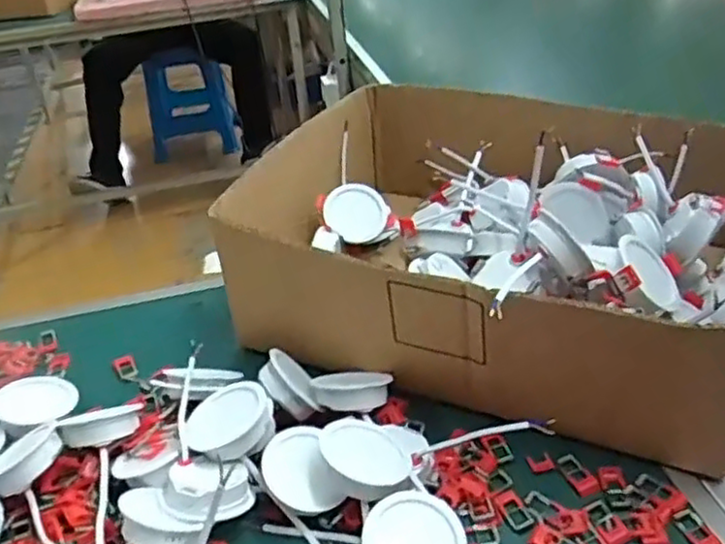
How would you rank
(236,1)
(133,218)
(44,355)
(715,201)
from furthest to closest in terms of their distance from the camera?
(133,218)
(236,1)
(44,355)
(715,201)

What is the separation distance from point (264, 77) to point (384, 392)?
81.97 inches

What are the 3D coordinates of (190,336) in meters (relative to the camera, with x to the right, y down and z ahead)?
(-0.186, 0.069, 0.774)

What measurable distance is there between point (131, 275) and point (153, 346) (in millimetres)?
1400

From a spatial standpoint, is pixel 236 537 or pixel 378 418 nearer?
pixel 236 537

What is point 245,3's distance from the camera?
1976mm

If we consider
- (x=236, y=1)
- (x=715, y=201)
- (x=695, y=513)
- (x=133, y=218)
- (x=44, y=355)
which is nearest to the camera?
(x=695, y=513)

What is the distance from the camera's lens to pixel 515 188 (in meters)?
0.73

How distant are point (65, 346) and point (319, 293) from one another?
31.8 cm

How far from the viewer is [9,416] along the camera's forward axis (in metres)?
0.65

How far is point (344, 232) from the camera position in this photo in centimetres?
81.9

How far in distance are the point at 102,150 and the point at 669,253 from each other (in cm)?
232.6

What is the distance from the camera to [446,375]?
643 millimetres

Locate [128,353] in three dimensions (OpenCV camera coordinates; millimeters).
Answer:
(-250, 87, 763)

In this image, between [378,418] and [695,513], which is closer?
[695,513]

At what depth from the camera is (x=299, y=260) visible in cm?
62.5

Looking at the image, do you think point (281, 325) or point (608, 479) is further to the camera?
point (281, 325)

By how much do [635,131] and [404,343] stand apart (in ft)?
1.10

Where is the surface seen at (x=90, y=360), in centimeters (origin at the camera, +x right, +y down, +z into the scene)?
(-28.8, 9.3, 75.8)

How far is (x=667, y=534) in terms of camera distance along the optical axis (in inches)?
20.94

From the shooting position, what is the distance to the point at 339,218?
2.686ft

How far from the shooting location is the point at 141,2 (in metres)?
1.90

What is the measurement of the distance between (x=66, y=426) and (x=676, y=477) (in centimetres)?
50.0
